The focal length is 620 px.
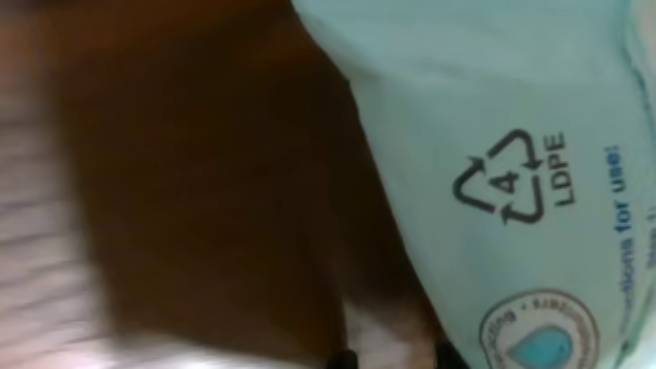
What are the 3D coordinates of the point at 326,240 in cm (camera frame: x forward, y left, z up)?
(9.4, 0.0, -0.8)

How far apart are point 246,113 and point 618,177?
5.3 cm

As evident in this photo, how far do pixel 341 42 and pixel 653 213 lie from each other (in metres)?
0.050

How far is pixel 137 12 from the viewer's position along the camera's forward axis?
0.079m

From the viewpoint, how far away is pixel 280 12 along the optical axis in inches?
3.20

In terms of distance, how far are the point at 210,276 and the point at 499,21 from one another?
5.5 centimetres

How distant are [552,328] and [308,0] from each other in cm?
5.9

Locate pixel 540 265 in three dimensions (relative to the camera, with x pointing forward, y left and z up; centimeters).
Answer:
(8.7, -3.1, -1.2)

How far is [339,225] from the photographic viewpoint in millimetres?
93

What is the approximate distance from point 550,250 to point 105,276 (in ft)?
0.210

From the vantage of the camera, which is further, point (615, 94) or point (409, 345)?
point (409, 345)

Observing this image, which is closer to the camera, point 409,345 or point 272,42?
point 272,42

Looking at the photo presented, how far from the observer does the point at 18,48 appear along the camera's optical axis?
0.261 ft

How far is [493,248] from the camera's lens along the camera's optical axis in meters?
0.087

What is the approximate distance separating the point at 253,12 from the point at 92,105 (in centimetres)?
2.4

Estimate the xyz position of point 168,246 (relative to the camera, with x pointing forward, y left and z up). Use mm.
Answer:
(91, 23, -9)

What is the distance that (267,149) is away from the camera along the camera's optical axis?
88mm

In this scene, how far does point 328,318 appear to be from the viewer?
99mm

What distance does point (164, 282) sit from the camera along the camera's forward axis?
0.093 m

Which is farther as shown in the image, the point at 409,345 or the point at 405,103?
the point at 409,345

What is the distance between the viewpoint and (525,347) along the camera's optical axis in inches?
3.58
